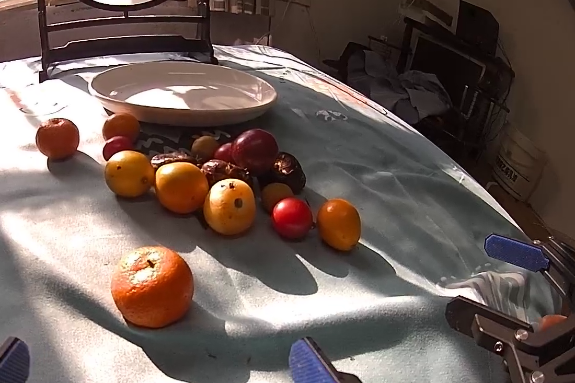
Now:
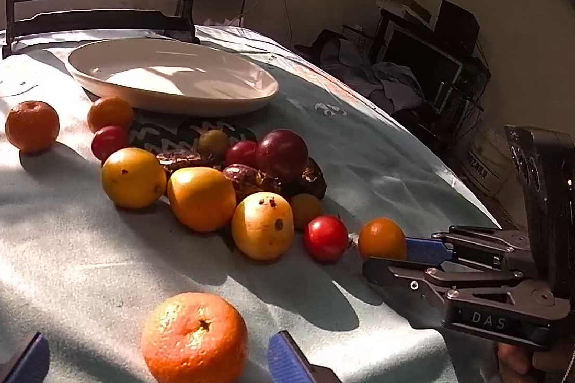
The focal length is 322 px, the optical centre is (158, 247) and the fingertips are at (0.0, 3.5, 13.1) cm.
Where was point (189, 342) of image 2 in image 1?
[138, 276]
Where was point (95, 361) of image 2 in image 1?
[79, 298]
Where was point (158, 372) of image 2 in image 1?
[117, 300]
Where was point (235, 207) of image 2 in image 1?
[206, 192]
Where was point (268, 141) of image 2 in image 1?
[242, 139]
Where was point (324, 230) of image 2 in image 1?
[287, 210]
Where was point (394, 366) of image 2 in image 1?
[339, 322]
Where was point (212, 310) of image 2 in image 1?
[159, 255]
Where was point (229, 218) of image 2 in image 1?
[202, 201]
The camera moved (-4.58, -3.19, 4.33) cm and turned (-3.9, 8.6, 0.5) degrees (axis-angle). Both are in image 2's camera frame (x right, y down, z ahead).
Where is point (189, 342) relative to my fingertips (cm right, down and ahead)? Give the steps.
Same point in image 1: (138, 276)
Lens distortion: small
Corrected for the turn = (138, 276) rotated by (3.9, -8.6, -0.5) degrees = (89, 255)
Shift in x = 89 − 189 = -100 px
Pixels from centre = 89 − 158 = -69 px
Depth = (focal length × move right − pixels from centre × move ahead) ÷ shift = (322 × (-4.58) − (-69) × 4.33) ÷ (-100) = (-1474.76 − (-298.77)) ÷ (-100) = -1175.99 ÷ (-100) = 11.8 cm
Right of the camera ≈ 1.2 cm
Down from the camera ≈ 3.6 cm
From the fingertips = (right, down, depth) − fingertips = (1.2, 3.6, 11.8) − (0.0, 3.5, 13.1) = (1.2, 0.1, -1.3) cm
Would closing now pinch that exact spot? yes
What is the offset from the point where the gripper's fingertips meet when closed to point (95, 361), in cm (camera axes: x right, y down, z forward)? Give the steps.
Same point in image 1: (79, 298)
Lens distortion: small
Corrected for the turn = (79, 298) rotated by (3.9, -8.6, -0.5) degrees = (27, 279)
Shift in y = 279 − 361 = -82 px
Pixels from centre = 279 − 247 = 32 px
Depth = (focal length × move down − pixels from centre × move ahead) ÷ shift = (322 × (-3.19) − 32 × 4.33) ÷ (-82) = (-1027.18 − 138.56) ÷ (-82) = -1165.74 ÷ (-82) = 14.2 cm
Right of the camera ≈ -2.9 cm
Down from the camera ≈ 5.4 cm
From the fingertips = (right, down, depth) − fingertips = (-2.9, 5.4, 14.2) − (0.0, 3.5, 13.1) = (-2.9, 1.9, 1.1) cm
Would closing now pinch that exact spot? no
